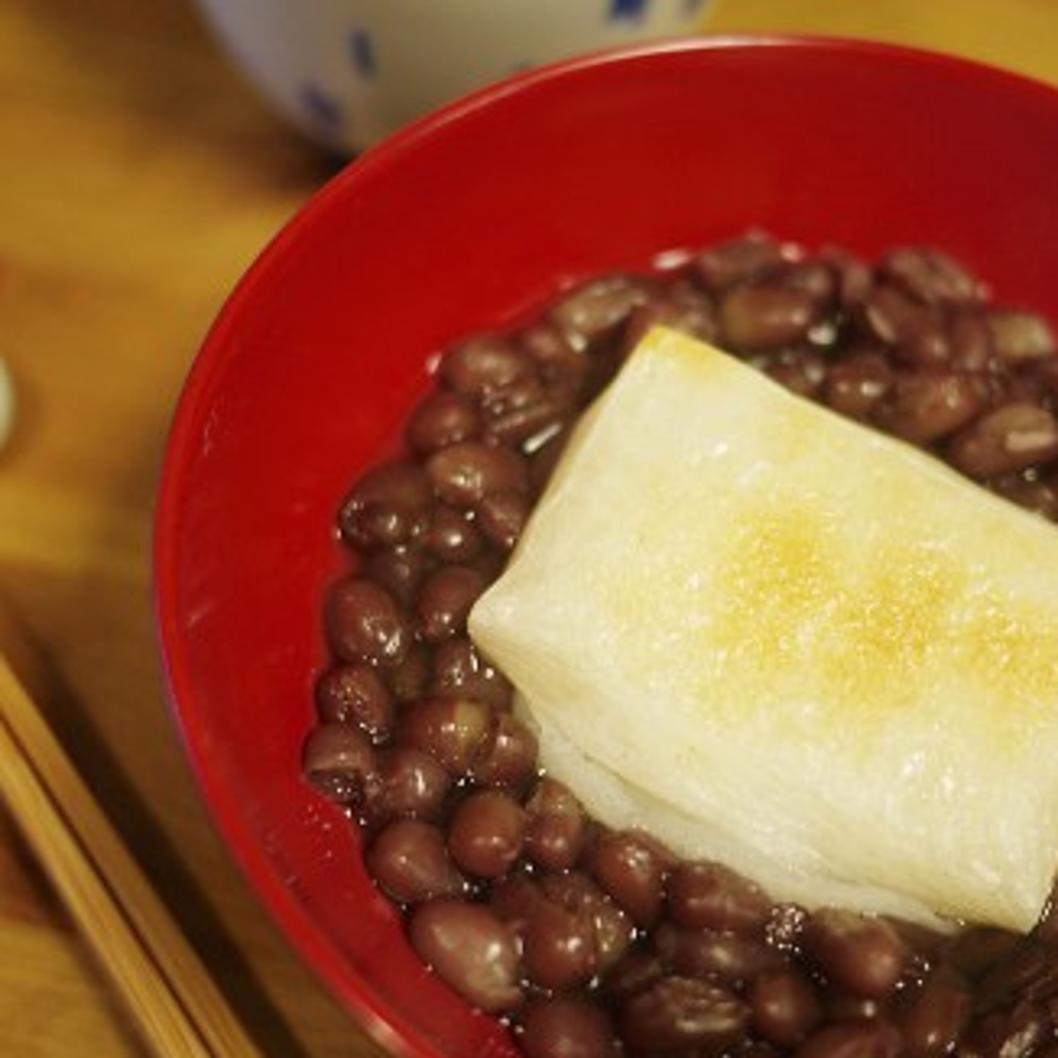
For my lab report, what is the width of the azuki bean located at <683, 1017> in cm? 0.7
Give me the depth of the azuki bean located at <683, 1017>. In cm, please. 23.7
how long is the thing, the azuki bean located at <683, 1017>
In cm, please. 1.1
What is the distance between the camera and the white rectangular mochi located at <822, 650> in cm? 24.9
